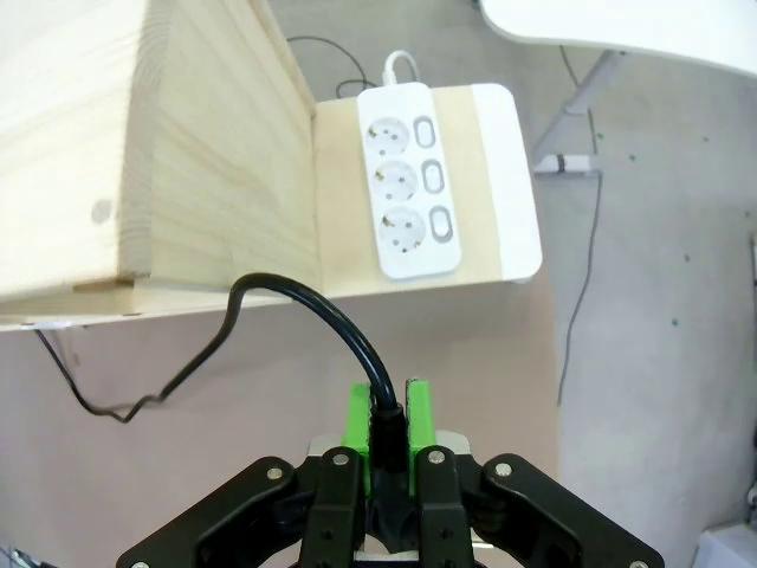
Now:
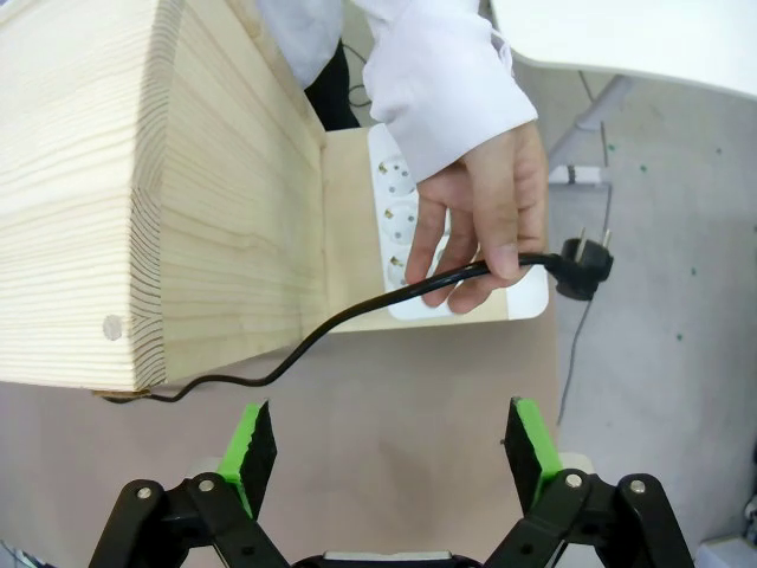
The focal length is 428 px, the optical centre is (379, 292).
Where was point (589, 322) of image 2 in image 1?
[583, 310]
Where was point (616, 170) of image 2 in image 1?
[606, 159]
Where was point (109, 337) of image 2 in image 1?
[96, 221]
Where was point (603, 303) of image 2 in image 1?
[597, 291]
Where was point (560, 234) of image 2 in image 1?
[550, 223]
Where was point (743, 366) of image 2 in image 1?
[739, 351]
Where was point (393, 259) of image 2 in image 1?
[384, 219]
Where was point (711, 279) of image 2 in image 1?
[704, 265]
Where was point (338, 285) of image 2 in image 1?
[330, 250]
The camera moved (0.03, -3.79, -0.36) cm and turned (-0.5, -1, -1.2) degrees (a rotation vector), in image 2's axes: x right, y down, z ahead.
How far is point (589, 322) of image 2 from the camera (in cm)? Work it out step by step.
In image 1: (583, 310)
Lens distortion: too large to triangulate
Depth ≈ 130.9 cm
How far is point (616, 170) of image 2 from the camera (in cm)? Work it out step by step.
In image 1: (606, 159)
Lens distortion: too large to triangulate
Depth ≈ 131.7 cm
